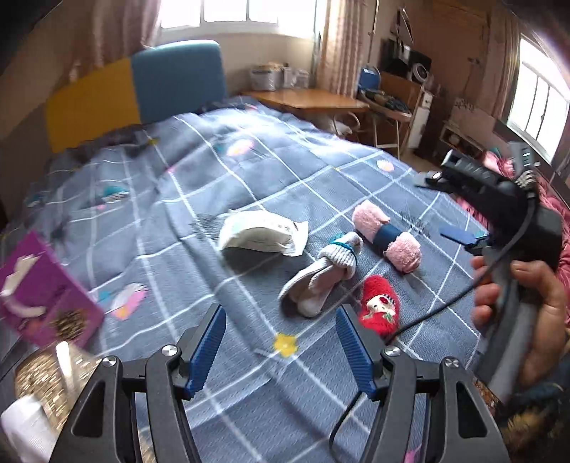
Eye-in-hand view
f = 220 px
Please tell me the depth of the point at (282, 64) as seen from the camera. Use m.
roughly 1.010 meters
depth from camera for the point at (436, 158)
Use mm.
roughly 1863 millimeters
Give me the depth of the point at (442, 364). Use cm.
roughly 6.0 centimeters
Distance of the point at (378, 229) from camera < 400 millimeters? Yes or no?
yes
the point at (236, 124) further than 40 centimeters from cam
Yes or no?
yes
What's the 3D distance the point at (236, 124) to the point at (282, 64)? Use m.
roughly 0.969 meters
